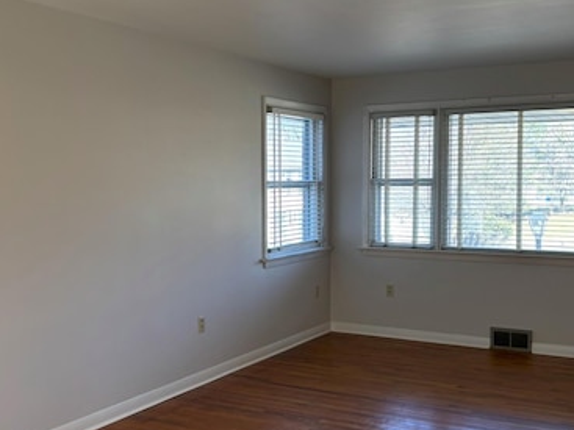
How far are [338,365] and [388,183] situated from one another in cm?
175

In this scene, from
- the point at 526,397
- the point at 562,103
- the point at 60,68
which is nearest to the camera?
the point at 60,68

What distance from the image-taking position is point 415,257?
6275 millimetres

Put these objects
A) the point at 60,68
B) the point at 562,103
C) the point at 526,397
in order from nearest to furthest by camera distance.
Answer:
the point at 60,68 < the point at 526,397 < the point at 562,103

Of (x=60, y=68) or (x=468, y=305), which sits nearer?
(x=60, y=68)

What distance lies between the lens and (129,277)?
14.2 ft

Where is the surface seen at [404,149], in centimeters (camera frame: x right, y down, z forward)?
(101, -57, 631)

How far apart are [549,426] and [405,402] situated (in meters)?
0.85

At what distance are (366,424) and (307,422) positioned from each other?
0.34 m

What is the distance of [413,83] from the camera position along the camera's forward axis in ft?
20.3

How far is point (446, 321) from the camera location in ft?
20.3

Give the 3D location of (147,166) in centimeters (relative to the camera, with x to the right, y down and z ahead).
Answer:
(-85, -30, 445)

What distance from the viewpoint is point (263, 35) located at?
14.8 feet

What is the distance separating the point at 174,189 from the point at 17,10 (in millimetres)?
1522

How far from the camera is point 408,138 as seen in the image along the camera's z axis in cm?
628

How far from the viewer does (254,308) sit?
557cm

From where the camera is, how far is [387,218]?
21.1ft

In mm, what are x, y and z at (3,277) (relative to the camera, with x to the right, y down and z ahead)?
(-1383, 306, 3535)

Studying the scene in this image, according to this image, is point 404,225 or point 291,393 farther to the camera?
point 404,225

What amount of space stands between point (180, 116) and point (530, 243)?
2993 mm

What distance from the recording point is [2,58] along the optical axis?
3.50 meters

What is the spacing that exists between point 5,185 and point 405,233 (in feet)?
12.2

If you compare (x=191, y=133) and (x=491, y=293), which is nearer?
(x=191, y=133)
